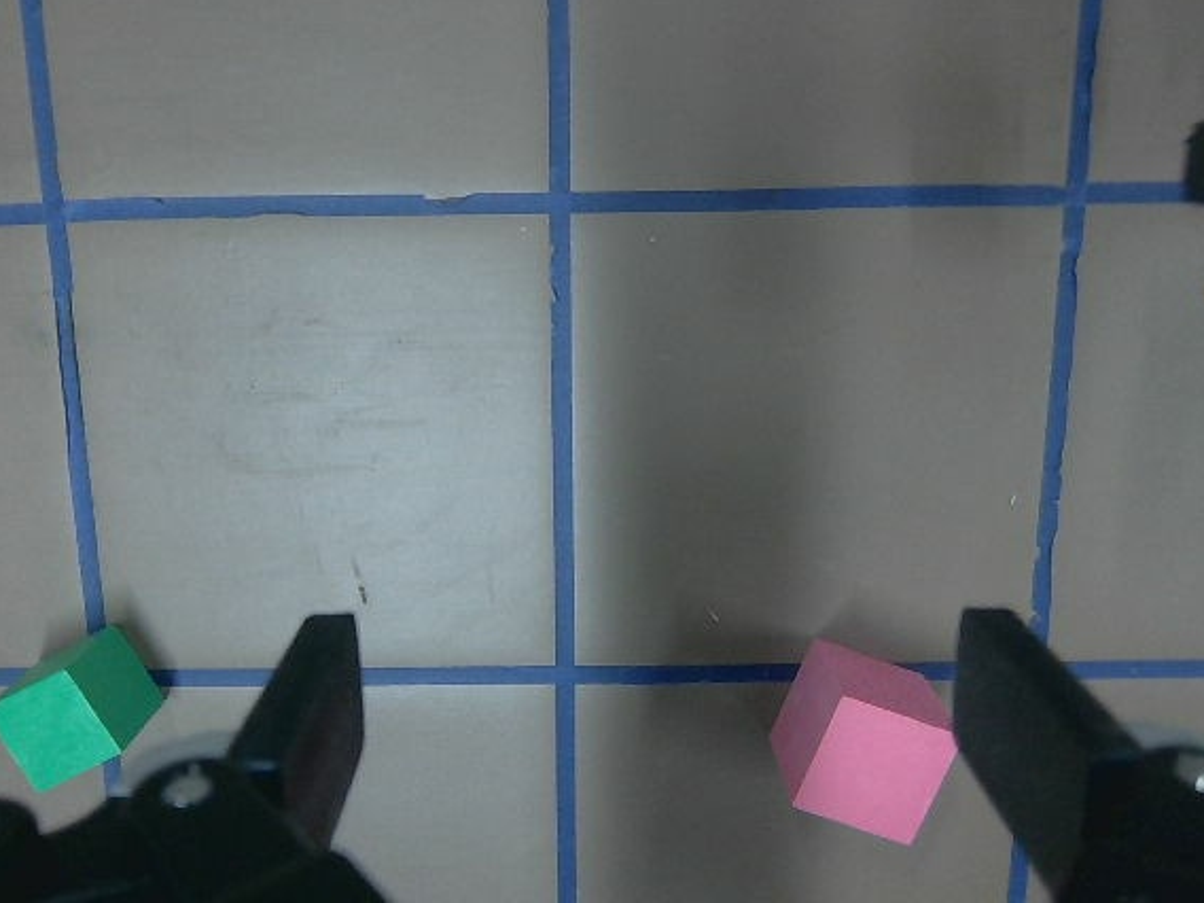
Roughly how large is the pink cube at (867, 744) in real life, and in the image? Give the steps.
Physical size ≈ 8.1 cm
Edge pixels: (780, 713), (946, 772)
Apparent size = √((946 − 780)² + (772 − 713)²) = 176 px
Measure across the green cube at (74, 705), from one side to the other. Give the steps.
Physical size ≈ 5.7 cm
Edge pixels: (43, 660), (111, 757)
Apparent size = √((111 − 43)² + (757 − 660)²) = 118 px
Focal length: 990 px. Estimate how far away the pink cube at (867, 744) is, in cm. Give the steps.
Depth = focal length × physical size ÷ apparent size = 990 × 8.1 ÷ 176 = 45.6 cm
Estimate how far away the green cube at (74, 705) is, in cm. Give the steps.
Depth = focal length × physical size ÷ apparent size = 990 × 5.7 ÷ 118 = 47.8 cm
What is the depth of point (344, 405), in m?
0.47
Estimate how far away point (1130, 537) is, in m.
0.48
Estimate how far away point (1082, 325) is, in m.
0.46
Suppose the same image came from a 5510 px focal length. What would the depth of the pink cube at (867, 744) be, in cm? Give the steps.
Depth = focal length × physical size ÷ apparent size = 5510 × 8.1 ÷ 176 = 253.6 cm
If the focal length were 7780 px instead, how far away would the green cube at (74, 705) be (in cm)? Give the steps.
Depth = focal length × physical size ÷ apparent size = 7780 × 5.7 ÷ 118 = 375.8 cm
